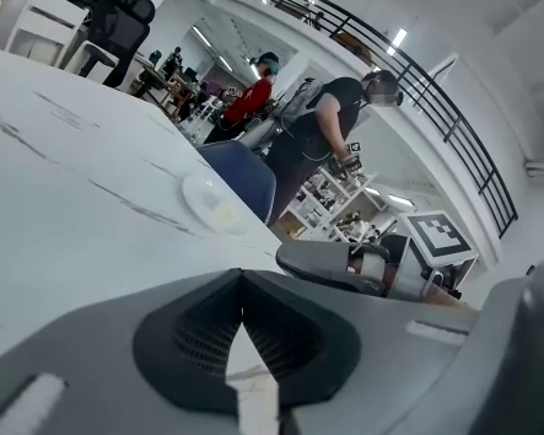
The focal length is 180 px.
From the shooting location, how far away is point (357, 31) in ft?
6.803

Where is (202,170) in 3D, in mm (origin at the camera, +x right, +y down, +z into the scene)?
(-155, -103, 382)

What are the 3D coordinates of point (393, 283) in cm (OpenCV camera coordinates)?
(9.6, 5.4, 13.7)

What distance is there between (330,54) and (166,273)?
3265 mm

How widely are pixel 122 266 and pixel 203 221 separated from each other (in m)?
0.140

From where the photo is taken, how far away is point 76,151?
13.2 centimetres

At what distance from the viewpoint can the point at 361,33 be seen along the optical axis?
2.084 metres

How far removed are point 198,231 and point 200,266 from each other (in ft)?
0.179

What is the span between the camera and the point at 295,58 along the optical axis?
2.184 metres

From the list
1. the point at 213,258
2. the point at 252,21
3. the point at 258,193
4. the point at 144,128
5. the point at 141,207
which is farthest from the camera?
the point at 252,21

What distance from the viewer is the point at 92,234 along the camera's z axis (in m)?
0.114

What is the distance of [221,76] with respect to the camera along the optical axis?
3920mm

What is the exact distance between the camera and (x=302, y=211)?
3.004 m

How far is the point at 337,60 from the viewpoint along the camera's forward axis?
2.106 metres

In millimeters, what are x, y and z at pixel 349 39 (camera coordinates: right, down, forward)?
(1442, -2851, 2168)

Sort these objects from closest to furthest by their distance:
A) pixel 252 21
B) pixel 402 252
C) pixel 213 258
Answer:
1. pixel 402 252
2. pixel 213 258
3. pixel 252 21

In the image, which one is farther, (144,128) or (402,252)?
(144,128)

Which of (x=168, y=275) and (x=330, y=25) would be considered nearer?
(x=168, y=275)

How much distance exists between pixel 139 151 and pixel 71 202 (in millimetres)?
163

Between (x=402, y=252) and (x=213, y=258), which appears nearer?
(x=402, y=252)

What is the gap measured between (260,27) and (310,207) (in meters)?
3.136

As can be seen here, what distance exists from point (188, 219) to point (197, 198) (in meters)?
0.057

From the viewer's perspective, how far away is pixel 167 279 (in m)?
0.153
